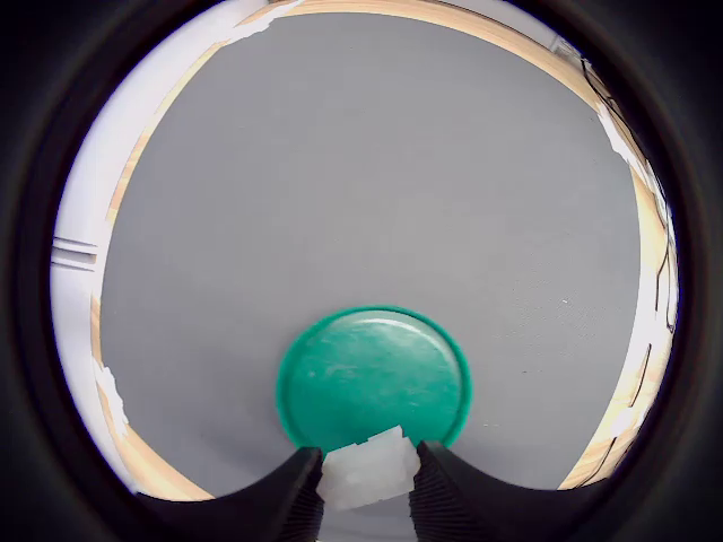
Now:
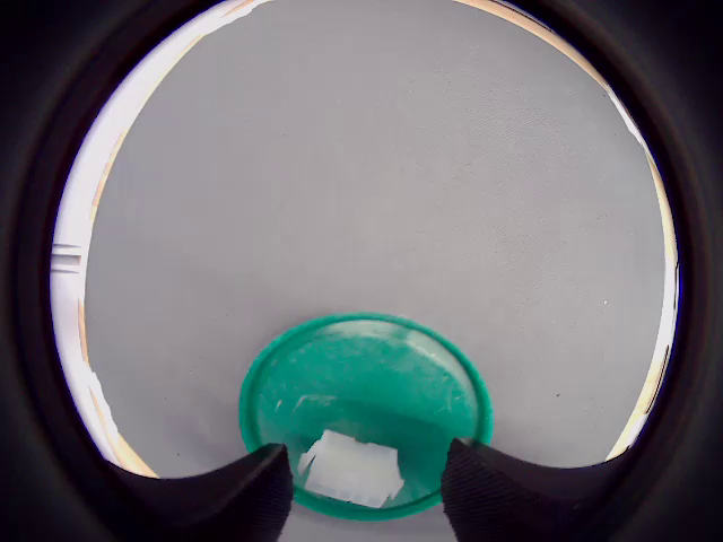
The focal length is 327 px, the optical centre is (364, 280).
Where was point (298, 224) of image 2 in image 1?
[325, 251]
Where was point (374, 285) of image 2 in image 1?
[383, 298]
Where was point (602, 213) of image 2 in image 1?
[568, 239]
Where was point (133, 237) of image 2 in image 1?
[164, 251]
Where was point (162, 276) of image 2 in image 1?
[198, 287]
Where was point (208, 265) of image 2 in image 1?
[246, 281]
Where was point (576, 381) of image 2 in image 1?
[543, 374]
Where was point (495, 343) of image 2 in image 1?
[472, 342]
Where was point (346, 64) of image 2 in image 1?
[359, 111]
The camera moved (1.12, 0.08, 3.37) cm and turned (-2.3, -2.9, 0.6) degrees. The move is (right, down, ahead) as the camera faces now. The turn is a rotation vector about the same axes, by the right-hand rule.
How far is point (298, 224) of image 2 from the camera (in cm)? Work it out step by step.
In image 1: (325, 251)
Lens distortion: small
Without the rotation = (325, 251) rotated by (2.3, 2.9, -0.6) degrees = (341, 238)
Parallax in x = 341 - 298 = 43 px
Pixels from centre = 341 - 364 = -23 px
Depth = (focal length × move right - pixels from centre × move ahead) / parallax = (327 × 1.12 - (-23) × 3.37) / 43 = (366.24 - (-77.51)) / 43 = 443.75 / 43 = 10.3 cm
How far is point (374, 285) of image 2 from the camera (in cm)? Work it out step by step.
In image 1: (383, 298)
Lens distortion: small
Without the rotation = (383, 298) rotated by (2.3, 2.9, -0.6) degrees = (400, 285)
Parallax in x = 400 - 374 = 26 px
Pixels from centre = 400 - 364 = 36 px
Depth = (focal length × move right - pixels from centre × move ahead) / parallax = (327 × 1.12 - 36 × 3.37) / 26 = (366.24 - 121.32) / 26 = 244.92 / 26 = 9.4 cm
